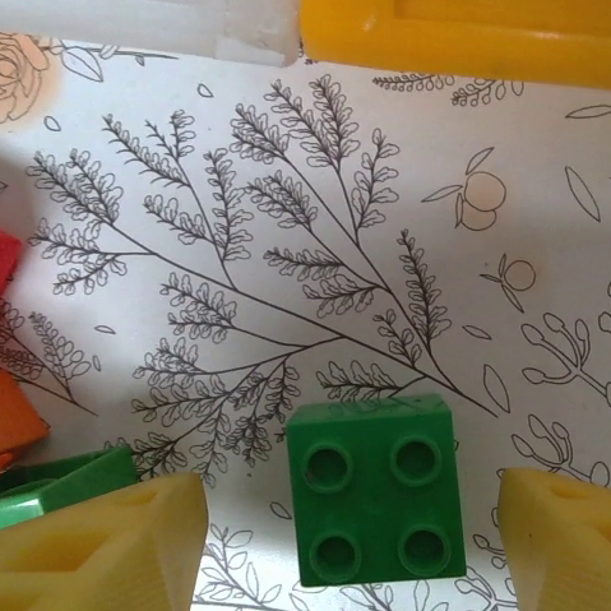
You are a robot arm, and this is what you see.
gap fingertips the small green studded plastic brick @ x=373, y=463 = 0.008m
